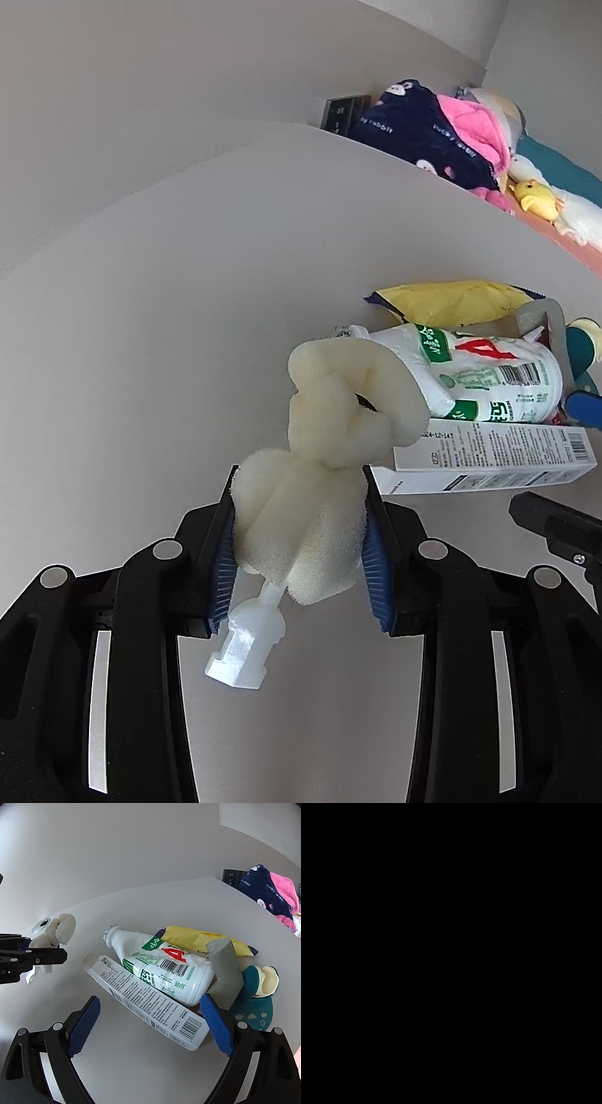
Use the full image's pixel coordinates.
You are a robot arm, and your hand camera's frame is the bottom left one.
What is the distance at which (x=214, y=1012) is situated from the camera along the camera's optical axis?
83 millimetres

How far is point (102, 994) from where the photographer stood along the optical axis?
162mm

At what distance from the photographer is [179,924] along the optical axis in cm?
24.2

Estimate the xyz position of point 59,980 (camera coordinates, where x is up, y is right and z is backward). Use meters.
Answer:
(-0.039, -0.136, -0.180)

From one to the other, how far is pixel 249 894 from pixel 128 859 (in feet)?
1.40

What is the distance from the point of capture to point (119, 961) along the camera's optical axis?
0.642ft

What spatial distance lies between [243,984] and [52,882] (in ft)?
1.42

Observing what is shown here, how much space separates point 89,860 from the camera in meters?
0.27

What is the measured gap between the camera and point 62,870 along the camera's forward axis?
0.849 ft

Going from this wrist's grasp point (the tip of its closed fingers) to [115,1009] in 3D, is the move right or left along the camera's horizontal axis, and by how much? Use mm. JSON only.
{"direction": "left", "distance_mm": 40}

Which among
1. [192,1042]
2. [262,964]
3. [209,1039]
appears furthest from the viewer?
[262,964]

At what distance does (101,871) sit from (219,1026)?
1.268 feet

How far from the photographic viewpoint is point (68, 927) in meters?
0.12

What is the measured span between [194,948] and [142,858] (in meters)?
0.29

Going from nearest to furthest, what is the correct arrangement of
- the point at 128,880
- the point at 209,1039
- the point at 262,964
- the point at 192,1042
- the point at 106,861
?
the point at 192,1042 < the point at 209,1039 < the point at 262,964 < the point at 106,861 < the point at 128,880

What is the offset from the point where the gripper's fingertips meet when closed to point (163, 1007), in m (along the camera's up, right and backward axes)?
(-0.006, 0.011, 0.009)

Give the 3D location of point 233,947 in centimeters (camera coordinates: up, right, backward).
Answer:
(0.6, 7.7, -11.7)

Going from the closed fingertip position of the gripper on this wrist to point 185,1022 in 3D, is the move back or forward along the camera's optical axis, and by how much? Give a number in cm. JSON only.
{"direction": "back", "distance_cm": 1.9}

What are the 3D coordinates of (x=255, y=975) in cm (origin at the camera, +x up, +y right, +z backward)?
(-2.1, 10.3, -11.0)

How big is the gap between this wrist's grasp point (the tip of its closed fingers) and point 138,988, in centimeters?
1.6

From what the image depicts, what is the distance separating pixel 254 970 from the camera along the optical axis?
114 millimetres

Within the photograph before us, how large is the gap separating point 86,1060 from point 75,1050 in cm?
7.4

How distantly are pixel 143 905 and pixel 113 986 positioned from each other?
0.697 ft

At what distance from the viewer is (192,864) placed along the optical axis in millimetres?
376

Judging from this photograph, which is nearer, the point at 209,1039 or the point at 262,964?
the point at 209,1039

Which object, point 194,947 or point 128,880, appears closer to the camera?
point 194,947

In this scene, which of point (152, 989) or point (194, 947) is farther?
point (194, 947)
